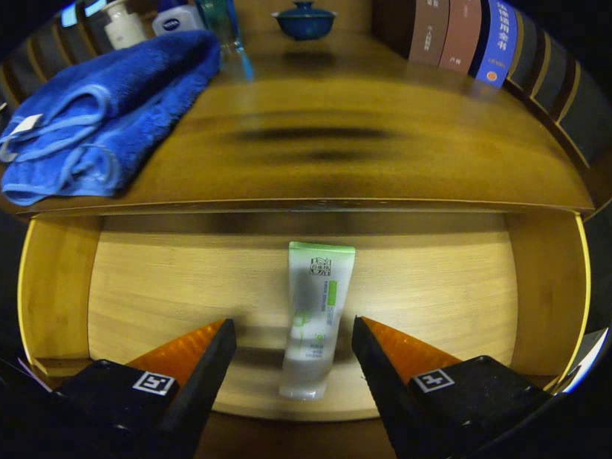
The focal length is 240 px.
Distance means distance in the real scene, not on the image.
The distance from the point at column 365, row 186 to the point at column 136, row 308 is 246 mm.
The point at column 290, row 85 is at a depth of 142 mm.
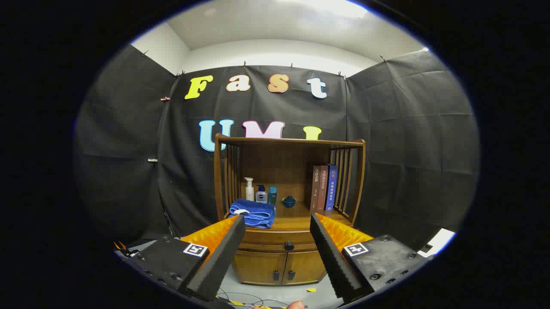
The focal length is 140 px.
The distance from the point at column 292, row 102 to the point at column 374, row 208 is 1241 mm.
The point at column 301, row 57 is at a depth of 1197 mm.
